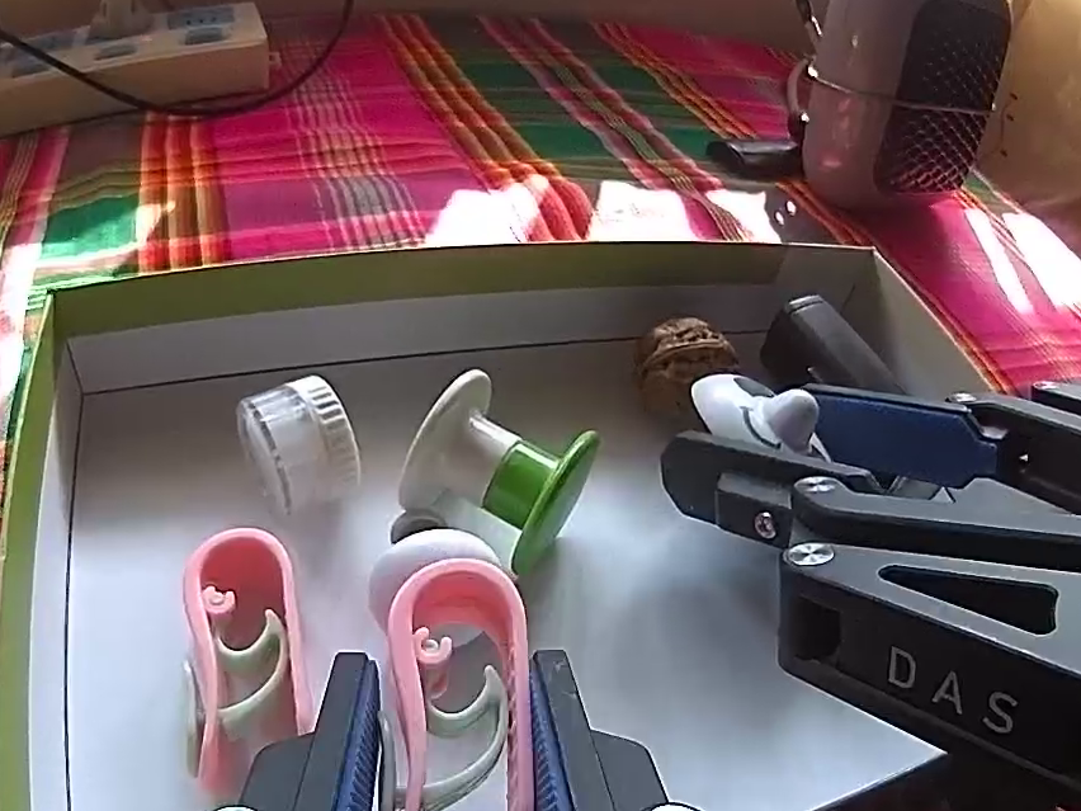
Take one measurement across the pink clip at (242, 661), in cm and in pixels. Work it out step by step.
Real size ≈ 2.1 cm
Opposite edges: (187, 663), (302, 659)
Apparent size = √((302 - 187)² + (663 - 659)²) = 115 px
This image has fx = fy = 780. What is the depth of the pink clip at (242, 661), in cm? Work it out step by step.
Distance = focal length · real size / apparent size = 780 · 2.1 / 115 = 14.2 cm
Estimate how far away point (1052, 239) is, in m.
0.35
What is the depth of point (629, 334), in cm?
22.1
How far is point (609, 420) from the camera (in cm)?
20.1
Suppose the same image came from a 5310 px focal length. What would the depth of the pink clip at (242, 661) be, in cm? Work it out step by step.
Distance = focal length · real size / apparent size = 5310 · 2.1 / 115 = 97.0 cm
